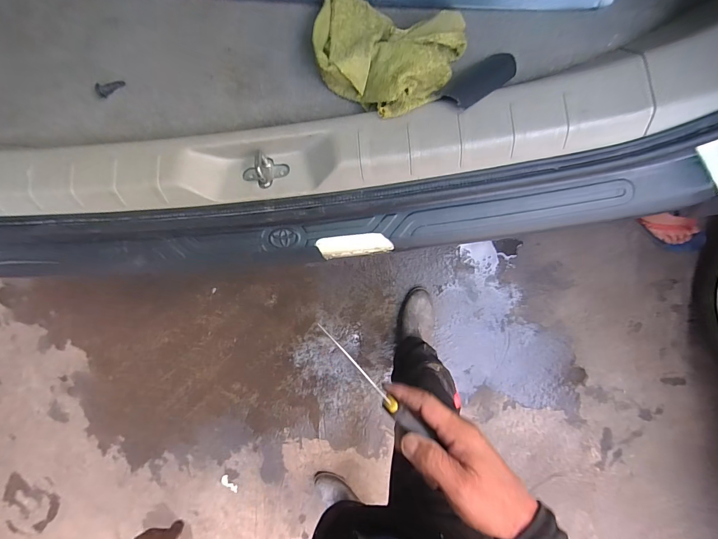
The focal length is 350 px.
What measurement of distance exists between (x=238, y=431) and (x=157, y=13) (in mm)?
1157

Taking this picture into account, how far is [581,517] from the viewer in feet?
3.598

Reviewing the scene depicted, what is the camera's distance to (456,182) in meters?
0.400

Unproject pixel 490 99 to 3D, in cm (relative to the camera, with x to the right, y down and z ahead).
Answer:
(14.2, -18.3, 37.6)

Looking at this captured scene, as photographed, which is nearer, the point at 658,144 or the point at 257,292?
the point at 658,144

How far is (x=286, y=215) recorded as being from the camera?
42.1 centimetres

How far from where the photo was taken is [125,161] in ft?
1.380

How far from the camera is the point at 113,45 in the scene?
452 mm

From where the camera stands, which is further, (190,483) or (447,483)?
(190,483)

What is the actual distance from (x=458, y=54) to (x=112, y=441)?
5.050 feet

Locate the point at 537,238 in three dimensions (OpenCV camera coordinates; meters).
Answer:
(0.544, -0.093, 1.061)

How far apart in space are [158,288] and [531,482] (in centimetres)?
137.8

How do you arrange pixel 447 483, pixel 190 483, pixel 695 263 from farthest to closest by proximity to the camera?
pixel 190 483 > pixel 695 263 > pixel 447 483

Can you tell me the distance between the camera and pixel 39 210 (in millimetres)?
440

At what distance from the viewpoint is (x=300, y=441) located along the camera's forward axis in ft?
3.794

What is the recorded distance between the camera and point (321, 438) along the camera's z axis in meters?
1.157

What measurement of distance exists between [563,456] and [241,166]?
126.5 cm

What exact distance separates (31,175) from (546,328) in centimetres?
123.0

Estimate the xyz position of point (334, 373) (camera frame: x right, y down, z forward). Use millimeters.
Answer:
(-82, 342, 1143)

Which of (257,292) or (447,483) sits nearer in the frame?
(447,483)

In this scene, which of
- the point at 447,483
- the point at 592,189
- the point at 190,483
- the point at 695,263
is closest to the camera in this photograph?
the point at 447,483

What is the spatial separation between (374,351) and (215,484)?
0.724 meters

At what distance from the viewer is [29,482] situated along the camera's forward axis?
4.155ft
